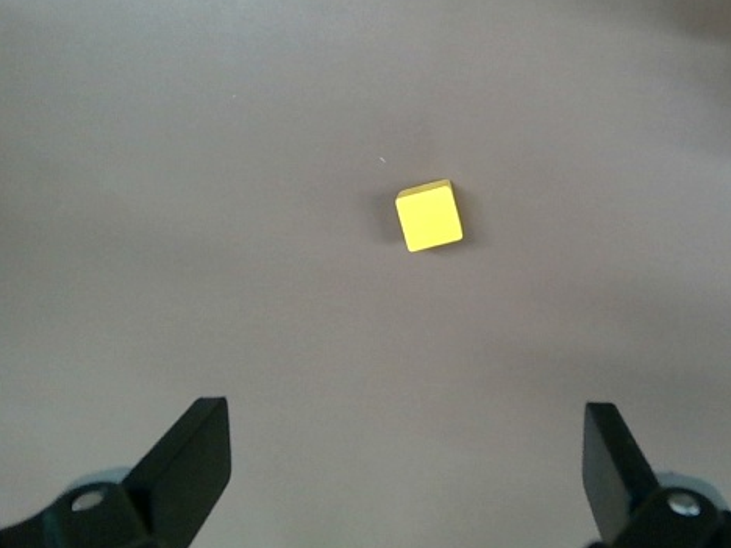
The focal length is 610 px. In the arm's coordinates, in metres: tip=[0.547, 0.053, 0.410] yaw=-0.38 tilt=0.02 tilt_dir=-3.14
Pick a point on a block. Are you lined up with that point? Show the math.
Block: pixel (428, 217)
Spot straight below the gripper: (444, 213)
Gap right in the picture ≈ -0.014 m
Gap up in the picture ≈ -0.003 m
Picture right, in the arm's axes = (cos(yaw), sin(yaw)) = (cos(-0.38), sin(-0.38)) = (0.929, -0.371)
Picture up, in the arm's axes = (-sin(yaw), cos(yaw)) = (0.371, 0.929)
Move = gap right × picture right + gap up × picture up = -0.014 × (0.929, -0.371) + (-0.003) × (0.371, 0.929) = (-0.014, 0.002) m
Target = tip + move = (0.547, 0.053) + (-0.014, 0.002) = (0.533, 0.055) m
Distance to move = √((-0.014)² + 0.002²) = 0.014 m
Lined up (within 0.02 m)? 0.014 < 0.02, so yes
